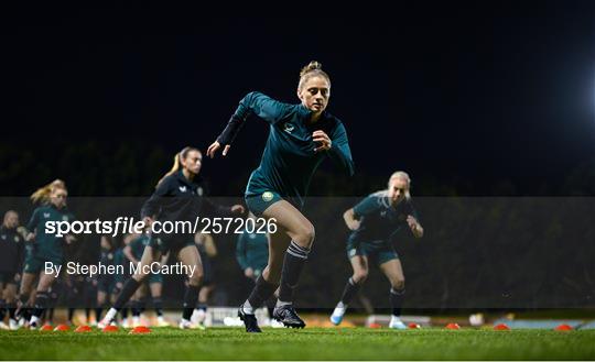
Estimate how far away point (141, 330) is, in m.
14.312
